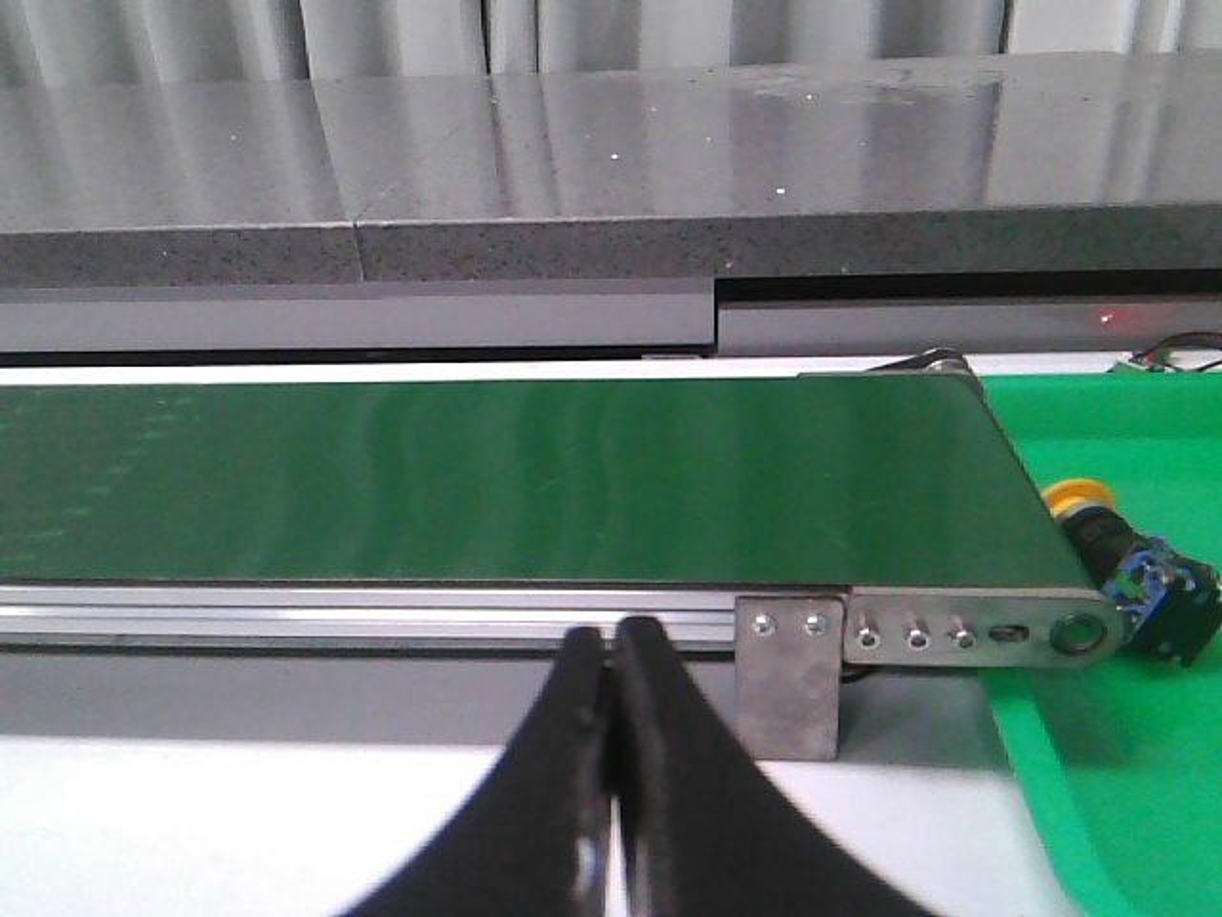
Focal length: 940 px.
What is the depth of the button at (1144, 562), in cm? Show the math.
True size ≈ 7.9 cm
Opposite edges: (1102, 486), (1197, 656)
Apparent size = √((1197 − 1102)² + (656 − 486)²) = 195 px
Distance from the camera = focal length × true size ÷ apparent size = 940 × 7.9 ÷ 195 = 38.1 cm
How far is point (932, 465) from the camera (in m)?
0.350
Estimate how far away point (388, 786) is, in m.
0.321
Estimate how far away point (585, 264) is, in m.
0.580
